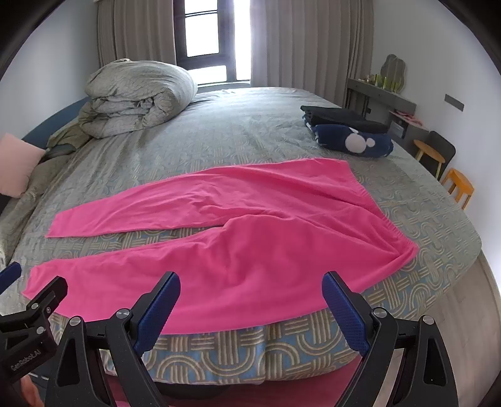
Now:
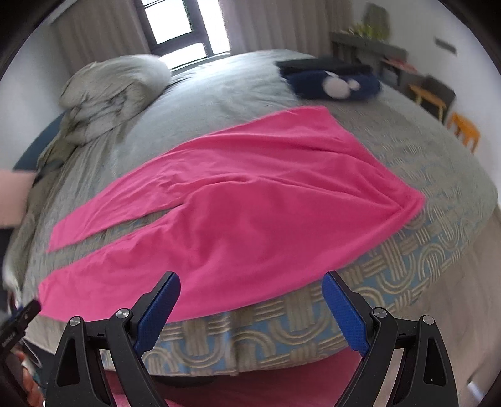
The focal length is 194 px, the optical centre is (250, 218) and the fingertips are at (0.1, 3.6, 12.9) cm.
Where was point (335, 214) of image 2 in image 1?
[350, 255]
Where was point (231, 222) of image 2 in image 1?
[270, 252]
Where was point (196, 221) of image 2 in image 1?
[236, 245]
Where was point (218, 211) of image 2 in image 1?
[258, 240]
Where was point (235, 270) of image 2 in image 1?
[269, 291]
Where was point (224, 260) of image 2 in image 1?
[260, 283]
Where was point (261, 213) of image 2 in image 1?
[295, 247]
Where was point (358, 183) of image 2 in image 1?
[368, 232]
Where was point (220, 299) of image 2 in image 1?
[255, 315]
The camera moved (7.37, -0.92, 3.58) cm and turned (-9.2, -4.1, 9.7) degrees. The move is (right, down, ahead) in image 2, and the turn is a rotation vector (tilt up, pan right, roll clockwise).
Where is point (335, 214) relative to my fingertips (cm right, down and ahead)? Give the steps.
Same point in image 1: (350, 255)
Lens distortion: too large to triangulate
Depth by eye ≈ 22.7 cm
Right of the camera ≈ 10.8 cm
Down from the camera ≈ -0.4 cm
Offset = (right, down, depth) − fingertips = (10.8, -0.4, 22.7) − (0.1, 3.6, 12.9) = (10.7, -4.0, 9.8) cm
Between the fingers? no
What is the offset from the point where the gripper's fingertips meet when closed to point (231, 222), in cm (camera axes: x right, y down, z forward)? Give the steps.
Same point in image 1: (270, 252)
Lens distortion: small
Corrected for the turn = (270, 252) rotated by (9.2, 4.1, -9.7) degrees = (287, 216)
Shift in x = 287 − 231 = 56 px
Pixels from centre = 287 − 250 = 37 px
Depth = (focal length × move right − pixels from centre × move ahead) ÷ shift = (194 × 7.37 − 37 × 3.58) ÷ 56 = (1429.78 − 132.46) ÷ 56 = 1297.32 ÷ 56 = 23.2 cm
Right of the camera = (x − centre x) × depth ÷ focal length = (231 − 250) × 23.2 ÷ 194 = -2.3 cm
Down from the camera = (y − centre y) × depth ÷ focal length = (222 − 218) × 23.2 ÷ 194 = 0.5 cm
Offset = (right, down, depth) − fingertips = (-2.3, 0.5, 23.2) − (0.1, 3.6, 12.9) = (-2.4, -3.1, 10.3) cm
Between the fingers? no
